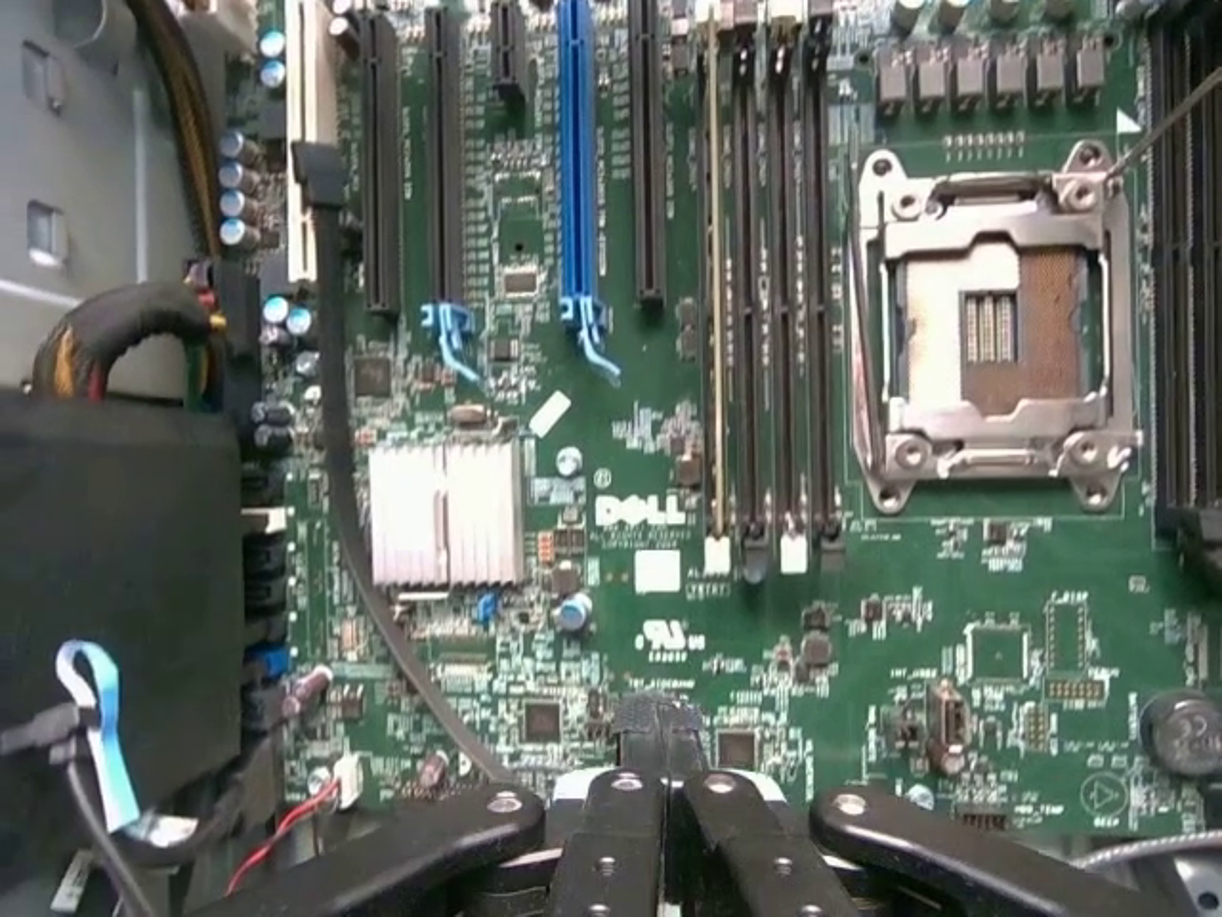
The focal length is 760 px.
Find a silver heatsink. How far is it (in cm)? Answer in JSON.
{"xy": [443, 512], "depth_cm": 22.2}
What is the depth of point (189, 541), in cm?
19.1
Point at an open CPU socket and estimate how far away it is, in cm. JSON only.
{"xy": [993, 327], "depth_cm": 20.8}
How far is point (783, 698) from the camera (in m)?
0.218
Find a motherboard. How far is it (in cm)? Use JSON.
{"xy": [631, 516], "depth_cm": 22.3}
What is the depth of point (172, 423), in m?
0.188
